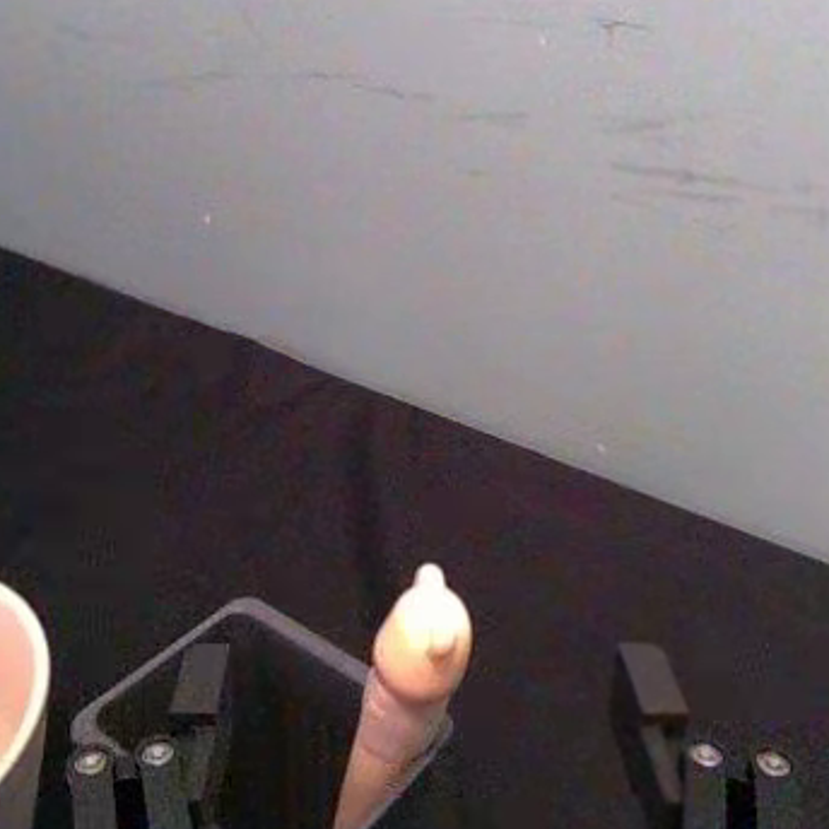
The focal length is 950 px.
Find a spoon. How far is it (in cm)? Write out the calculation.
Pixel: (420, 627)
Opposite edges: (365, 698), (435, 731)
Apparent size = sqrt((435 - 365)^2 + (731 - 698)^2) = 77 px
Physical size ≈ 1.4 cm
Depth = focal length * physical size / apparent size = 950 * 1.4 / 77 = 17.3 cm
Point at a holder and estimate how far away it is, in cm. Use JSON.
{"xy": [150, 704], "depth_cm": 20.4}
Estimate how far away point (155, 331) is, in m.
0.636
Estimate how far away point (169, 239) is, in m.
0.649
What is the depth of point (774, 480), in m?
0.433
